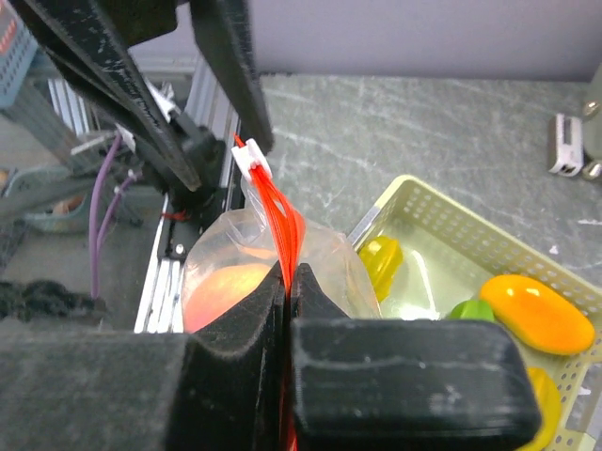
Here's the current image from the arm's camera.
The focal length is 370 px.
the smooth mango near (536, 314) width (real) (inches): 2.6
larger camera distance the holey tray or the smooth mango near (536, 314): holey tray
